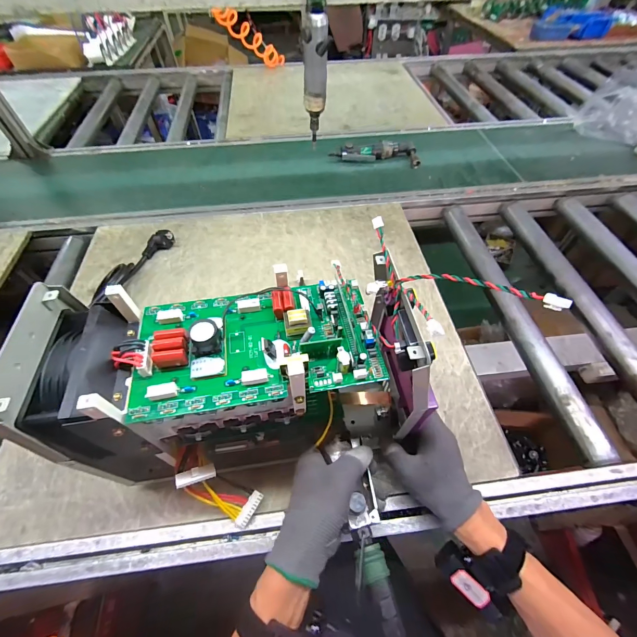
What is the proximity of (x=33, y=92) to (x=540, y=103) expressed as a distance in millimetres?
2003

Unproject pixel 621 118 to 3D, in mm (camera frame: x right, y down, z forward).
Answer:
(917, -604, 956)

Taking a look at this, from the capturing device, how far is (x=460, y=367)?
508mm

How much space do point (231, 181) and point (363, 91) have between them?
2.257 feet

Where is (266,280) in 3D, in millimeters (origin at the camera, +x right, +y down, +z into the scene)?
(-104, -75, 632)

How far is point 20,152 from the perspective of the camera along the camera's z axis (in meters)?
0.90

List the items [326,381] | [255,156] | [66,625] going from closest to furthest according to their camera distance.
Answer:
1. [326,381]
2. [66,625]
3. [255,156]

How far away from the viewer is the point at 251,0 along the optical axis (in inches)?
18.93

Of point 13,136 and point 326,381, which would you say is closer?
point 326,381

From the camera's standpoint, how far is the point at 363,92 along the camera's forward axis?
115.7 cm

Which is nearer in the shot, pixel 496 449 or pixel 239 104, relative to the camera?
pixel 496 449

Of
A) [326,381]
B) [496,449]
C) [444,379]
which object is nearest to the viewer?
[326,381]

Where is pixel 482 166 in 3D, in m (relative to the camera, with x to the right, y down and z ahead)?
(0.451, -0.419, 0.871)

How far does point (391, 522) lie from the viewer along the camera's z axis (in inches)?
15.45

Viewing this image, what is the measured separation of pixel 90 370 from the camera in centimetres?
28.6

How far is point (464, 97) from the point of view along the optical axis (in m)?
1.21

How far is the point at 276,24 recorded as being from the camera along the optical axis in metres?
1.26

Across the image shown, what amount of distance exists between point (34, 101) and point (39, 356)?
1.43 meters

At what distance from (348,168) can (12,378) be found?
2.755 feet

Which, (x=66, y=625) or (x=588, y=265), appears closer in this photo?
(x=66, y=625)

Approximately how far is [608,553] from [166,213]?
149.2 cm

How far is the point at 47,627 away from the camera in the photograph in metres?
0.60

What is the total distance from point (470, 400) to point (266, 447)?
1.002ft
